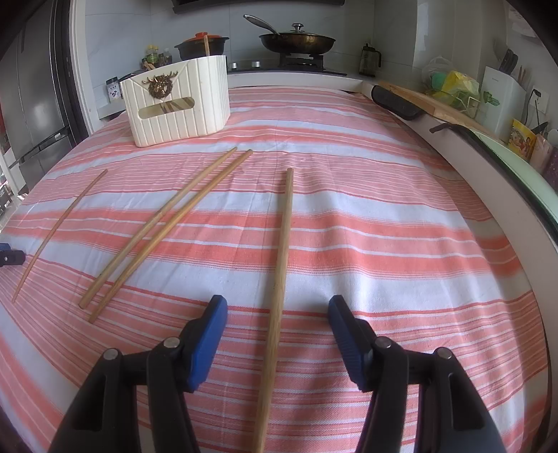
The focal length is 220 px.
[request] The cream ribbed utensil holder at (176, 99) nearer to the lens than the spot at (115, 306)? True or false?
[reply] false
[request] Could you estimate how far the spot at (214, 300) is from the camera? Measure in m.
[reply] 0.106
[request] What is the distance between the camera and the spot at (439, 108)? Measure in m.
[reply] 0.274
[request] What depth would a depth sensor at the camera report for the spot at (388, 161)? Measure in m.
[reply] 0.247
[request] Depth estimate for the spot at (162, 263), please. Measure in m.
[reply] 0.139
